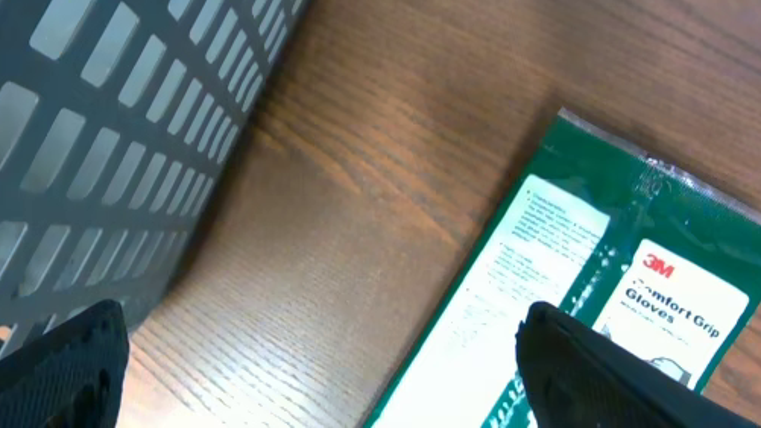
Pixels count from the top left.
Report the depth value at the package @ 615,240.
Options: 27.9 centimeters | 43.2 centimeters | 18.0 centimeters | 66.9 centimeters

27.9 centimeters

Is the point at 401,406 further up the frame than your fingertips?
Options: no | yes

no

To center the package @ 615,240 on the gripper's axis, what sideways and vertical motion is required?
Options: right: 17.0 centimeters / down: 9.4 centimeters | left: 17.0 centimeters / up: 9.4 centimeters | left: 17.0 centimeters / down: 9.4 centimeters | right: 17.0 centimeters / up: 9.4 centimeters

right: 17.0 centimeters / down: 9.4 centimeters

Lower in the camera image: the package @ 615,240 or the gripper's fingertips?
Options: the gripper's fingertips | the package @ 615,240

the gripper's fingertips

